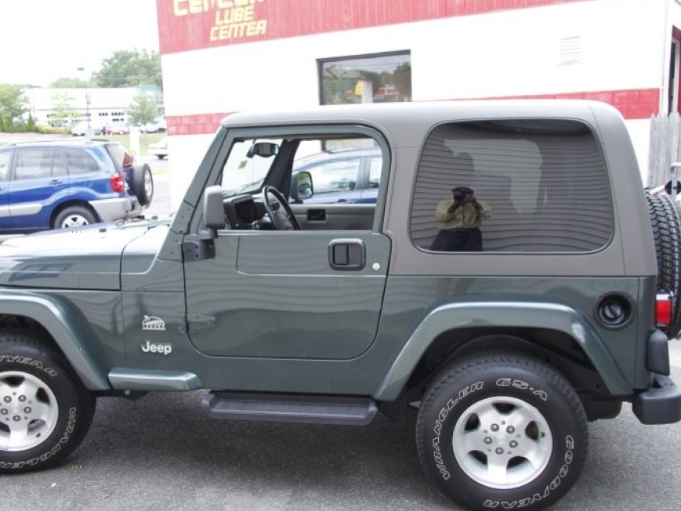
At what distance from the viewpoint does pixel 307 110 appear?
3.33 m

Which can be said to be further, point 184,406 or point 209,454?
point 184,406

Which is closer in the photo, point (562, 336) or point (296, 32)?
point (562, 336)

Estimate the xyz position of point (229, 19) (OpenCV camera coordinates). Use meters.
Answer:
(-2.50, -5.29, 14.93)

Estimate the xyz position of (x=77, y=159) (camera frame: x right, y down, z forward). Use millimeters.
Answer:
(-4132, -1507, 10332)

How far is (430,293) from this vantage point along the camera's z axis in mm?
3151

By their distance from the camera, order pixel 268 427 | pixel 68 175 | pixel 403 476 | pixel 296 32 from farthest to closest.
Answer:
pixel 296 32 → pixel 68 175 → pixel 268 427 → pixel 403 476

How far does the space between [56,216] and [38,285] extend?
7.37 metres

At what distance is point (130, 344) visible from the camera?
3.44m

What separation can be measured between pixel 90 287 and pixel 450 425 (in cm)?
196

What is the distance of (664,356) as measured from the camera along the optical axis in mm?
3031

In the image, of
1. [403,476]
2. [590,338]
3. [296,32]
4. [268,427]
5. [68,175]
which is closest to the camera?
[590,338]

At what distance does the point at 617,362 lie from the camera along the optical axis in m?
3.08

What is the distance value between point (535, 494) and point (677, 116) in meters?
9.68

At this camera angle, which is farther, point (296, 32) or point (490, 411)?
point (296, 32)

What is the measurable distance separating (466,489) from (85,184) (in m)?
8.63

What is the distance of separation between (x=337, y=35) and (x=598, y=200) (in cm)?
1154

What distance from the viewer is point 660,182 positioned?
11.1m

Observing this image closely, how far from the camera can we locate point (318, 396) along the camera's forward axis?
3.39 meters

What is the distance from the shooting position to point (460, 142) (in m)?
3.16

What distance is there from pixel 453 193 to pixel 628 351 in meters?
1.07

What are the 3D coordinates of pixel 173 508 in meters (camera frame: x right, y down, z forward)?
(-0.82, 1.24, 3.25)

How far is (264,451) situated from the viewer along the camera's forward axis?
3.87 metres
